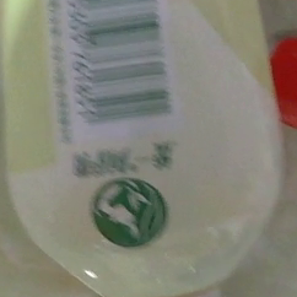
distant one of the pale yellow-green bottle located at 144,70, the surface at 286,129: the surface at 286,129
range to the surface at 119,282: 95 millimetres
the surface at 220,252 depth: 94 millimetres
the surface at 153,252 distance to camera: 90 millimetres
